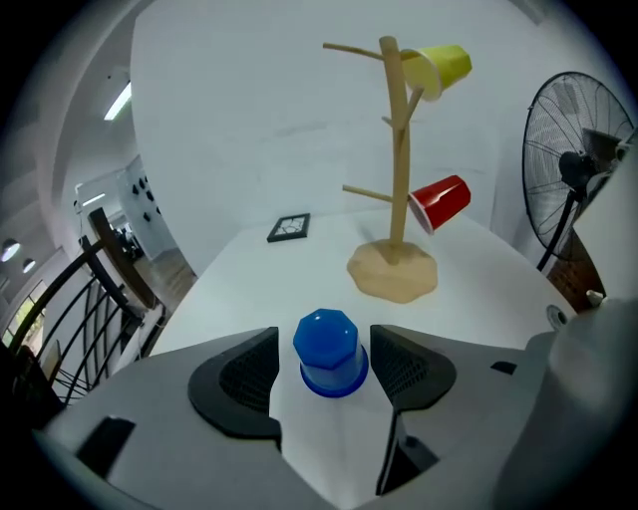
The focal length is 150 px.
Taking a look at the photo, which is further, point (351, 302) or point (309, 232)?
point (309, 232)

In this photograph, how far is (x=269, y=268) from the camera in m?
0.31

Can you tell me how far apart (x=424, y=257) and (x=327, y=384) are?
259 mm

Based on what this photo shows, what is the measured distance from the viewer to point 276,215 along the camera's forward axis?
0.52 meters

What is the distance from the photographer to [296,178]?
44.8 centimetres

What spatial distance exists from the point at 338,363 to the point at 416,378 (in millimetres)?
54

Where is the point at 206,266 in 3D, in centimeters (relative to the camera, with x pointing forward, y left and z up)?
(64.2, 57.2, -6.0)

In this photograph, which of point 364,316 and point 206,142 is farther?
point 206,142

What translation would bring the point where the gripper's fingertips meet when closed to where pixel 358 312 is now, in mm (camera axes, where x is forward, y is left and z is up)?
(87, -42, -27)

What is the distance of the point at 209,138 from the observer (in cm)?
35.2

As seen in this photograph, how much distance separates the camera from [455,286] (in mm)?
197

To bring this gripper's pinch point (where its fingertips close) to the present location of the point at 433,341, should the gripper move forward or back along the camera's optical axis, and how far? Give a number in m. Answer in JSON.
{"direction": "back", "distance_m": 0.059}

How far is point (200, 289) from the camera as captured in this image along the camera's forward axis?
279 millimetres

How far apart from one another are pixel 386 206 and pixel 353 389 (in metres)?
0.52

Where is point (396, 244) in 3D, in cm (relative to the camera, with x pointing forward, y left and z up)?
(22.7, -11.9, 1.6)

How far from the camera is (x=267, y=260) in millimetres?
336

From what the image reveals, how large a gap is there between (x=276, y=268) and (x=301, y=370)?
0.20 metres

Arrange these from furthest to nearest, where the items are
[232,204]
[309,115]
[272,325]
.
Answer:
[232,204]
[309,115]
[272,325]

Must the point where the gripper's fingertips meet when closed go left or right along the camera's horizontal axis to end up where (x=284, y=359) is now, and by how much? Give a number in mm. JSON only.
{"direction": "left", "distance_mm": 52}

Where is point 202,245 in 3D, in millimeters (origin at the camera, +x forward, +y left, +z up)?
(575, 536, 40)

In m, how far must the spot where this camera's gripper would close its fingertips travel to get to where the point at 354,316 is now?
0.10

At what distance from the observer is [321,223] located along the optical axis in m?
0.46

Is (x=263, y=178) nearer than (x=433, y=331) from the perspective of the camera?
No

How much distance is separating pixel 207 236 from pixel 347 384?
2.298 ft

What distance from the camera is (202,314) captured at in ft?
0.72

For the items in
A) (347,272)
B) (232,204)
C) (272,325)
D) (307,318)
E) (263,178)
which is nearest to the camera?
(307,318)

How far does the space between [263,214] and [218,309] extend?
37.3cm
